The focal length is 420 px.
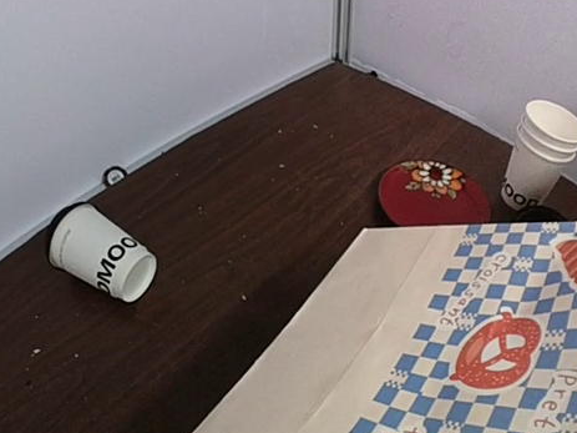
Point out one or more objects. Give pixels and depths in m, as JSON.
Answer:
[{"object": "red flowered disc", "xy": [433, 189], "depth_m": 0.564}, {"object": "lidless white cup", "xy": [102, 255], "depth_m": 0.413}]

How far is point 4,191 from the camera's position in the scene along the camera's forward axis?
0.490 meters

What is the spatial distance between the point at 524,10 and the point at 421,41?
0.220 m

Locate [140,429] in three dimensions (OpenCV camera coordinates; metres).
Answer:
(-0.141, 0.205, 0.350)

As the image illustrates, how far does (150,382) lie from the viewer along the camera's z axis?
1.263ft

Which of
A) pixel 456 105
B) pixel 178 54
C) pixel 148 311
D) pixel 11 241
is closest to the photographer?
pixel 148 311

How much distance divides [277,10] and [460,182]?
1.437 feet

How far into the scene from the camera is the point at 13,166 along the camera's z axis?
0.485 metres

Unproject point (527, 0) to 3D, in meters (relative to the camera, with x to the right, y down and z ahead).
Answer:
(0.388, -0.350, 0.545)

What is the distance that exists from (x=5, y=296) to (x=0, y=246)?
4.21 inches

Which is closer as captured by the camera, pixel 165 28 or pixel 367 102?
pixel 165 28

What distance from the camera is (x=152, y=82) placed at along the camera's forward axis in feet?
1.958

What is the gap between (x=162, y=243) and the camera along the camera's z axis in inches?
20.05

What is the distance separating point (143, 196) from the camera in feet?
1.865

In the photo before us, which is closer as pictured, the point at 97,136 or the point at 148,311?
the point at 148,311

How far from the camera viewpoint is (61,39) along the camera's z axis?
454 mm

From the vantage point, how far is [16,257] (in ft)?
1.623

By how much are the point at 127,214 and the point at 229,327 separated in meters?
0.231
